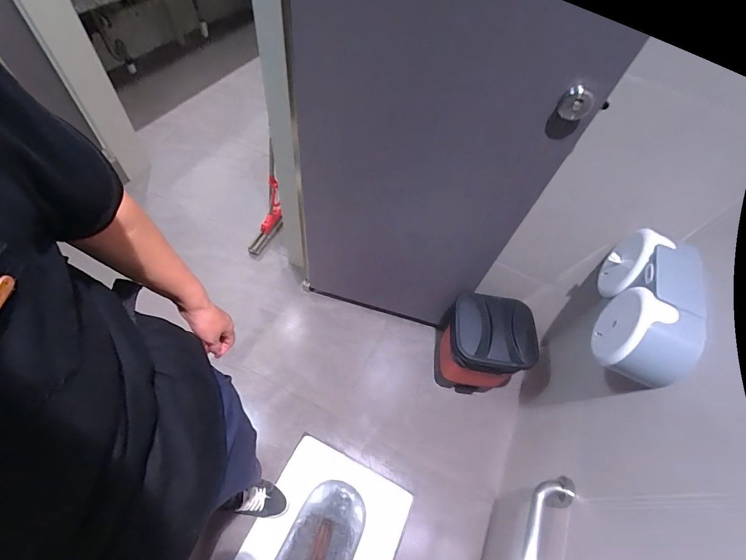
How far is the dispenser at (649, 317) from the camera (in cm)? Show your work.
Opposite edges: (648, 228), (648, 387)
Actual span ≈ 37.2 cm
Span in the image = 387 − 228 = 159 px
Focal length ≈ 350 px
Depth = focal length × actual span / span in the image = 350 × 37.2 / 159 = 81.9 cm
